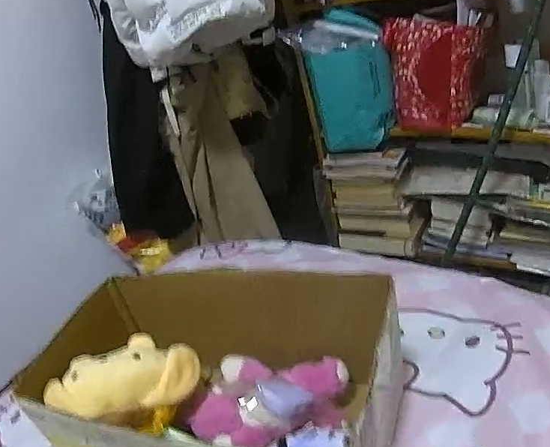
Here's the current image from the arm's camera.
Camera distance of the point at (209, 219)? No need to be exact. 126 cm.
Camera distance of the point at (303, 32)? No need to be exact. 98 cm.
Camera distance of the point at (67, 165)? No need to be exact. 122 cm.
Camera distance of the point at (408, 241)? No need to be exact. 113 cm.
